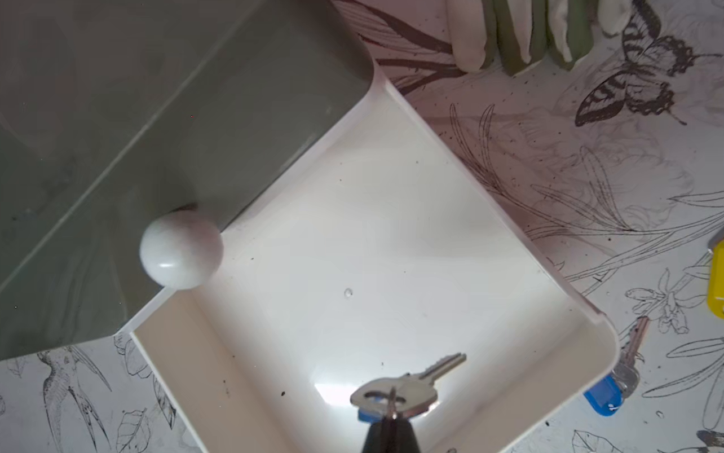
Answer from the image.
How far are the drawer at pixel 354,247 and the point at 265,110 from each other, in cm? 11.7 centimetres or so.
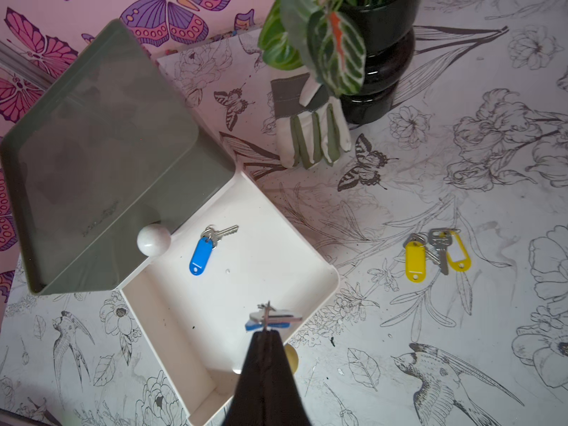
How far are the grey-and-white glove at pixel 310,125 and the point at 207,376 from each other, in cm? 35.8 centimetres or so.
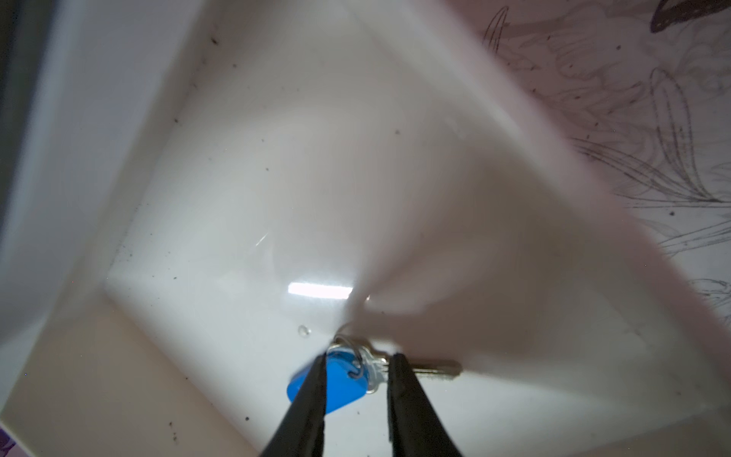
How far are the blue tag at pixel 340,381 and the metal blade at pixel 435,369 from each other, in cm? 4.0 centimetres or so.
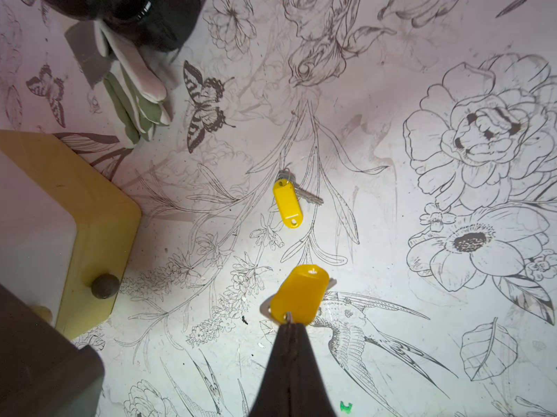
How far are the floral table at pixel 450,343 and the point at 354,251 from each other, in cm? 11.2 centimetres or so.
